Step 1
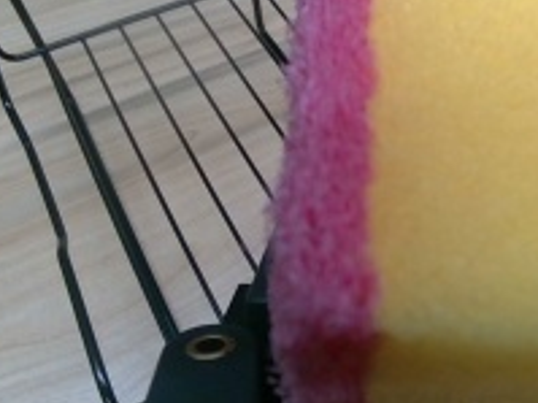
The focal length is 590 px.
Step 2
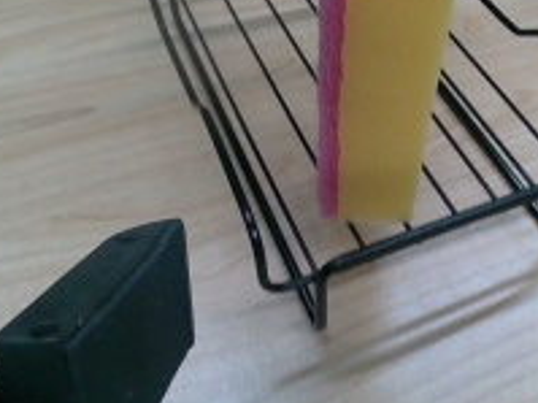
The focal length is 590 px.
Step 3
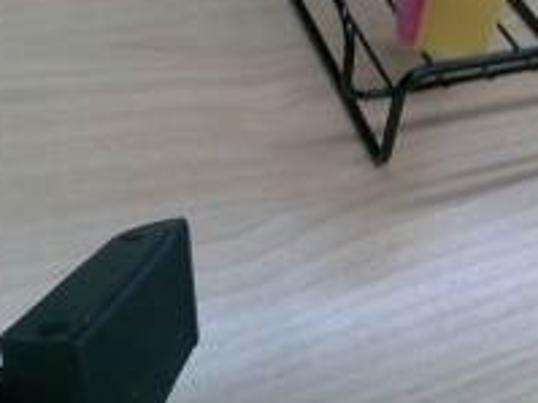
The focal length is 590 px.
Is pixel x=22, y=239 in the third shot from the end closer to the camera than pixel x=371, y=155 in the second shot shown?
no
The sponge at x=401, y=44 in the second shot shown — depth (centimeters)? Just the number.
13.8
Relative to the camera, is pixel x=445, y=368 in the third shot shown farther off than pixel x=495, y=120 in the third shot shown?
no
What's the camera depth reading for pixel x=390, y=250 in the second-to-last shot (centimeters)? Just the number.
17.7
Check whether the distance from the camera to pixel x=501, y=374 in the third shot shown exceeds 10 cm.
yes
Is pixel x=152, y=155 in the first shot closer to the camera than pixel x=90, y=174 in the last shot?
no
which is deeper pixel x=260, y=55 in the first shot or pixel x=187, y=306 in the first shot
pixel x=260, y=55 in the first shot
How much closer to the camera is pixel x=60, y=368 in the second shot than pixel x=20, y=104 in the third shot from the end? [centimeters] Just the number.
24.6
